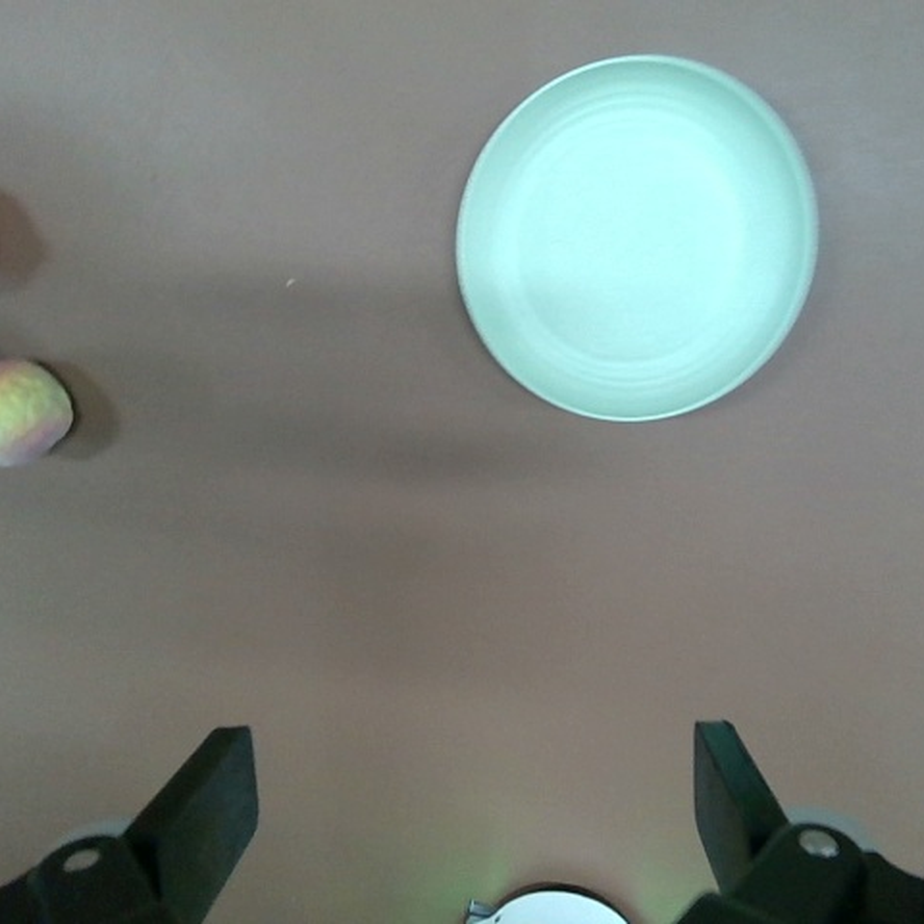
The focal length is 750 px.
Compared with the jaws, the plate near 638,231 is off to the right.
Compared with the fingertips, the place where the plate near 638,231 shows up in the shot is higher.
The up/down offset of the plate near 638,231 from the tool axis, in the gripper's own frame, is 0.174 m up.
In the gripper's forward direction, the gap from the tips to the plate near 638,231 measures 0.345 m.
